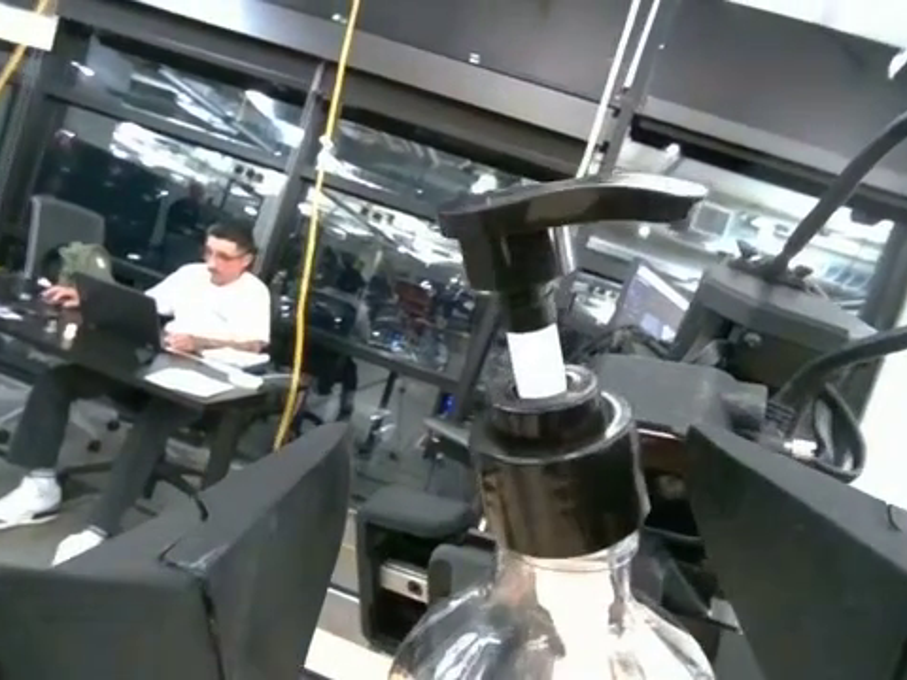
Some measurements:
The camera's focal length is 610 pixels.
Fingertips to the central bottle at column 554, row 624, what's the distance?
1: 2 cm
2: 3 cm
2: 3 cm
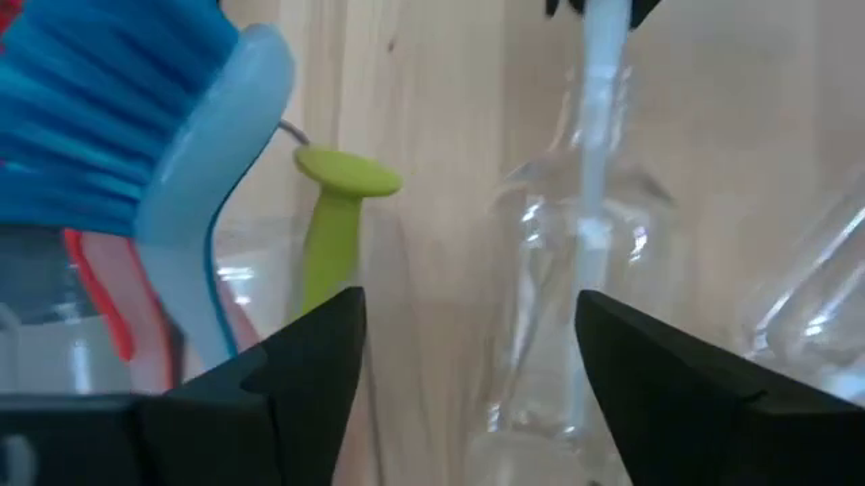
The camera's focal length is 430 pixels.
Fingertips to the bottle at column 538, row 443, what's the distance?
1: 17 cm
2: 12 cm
2: 12 cm
